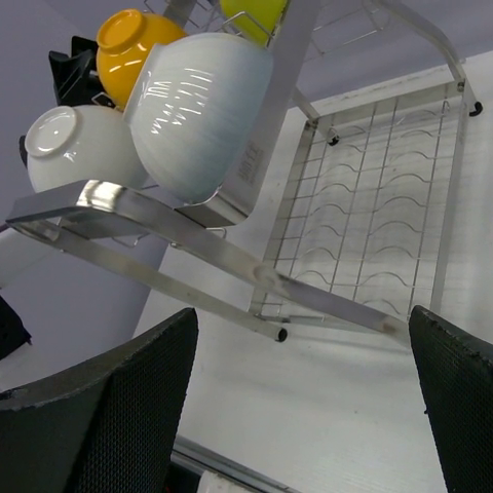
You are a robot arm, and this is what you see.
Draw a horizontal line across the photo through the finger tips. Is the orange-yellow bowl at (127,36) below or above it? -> Above.
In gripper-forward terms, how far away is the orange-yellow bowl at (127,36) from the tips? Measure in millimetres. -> 320 millimetres.
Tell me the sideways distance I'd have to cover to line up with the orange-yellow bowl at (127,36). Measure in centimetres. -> 17.1 centimetres left.
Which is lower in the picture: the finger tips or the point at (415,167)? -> The finger tips.
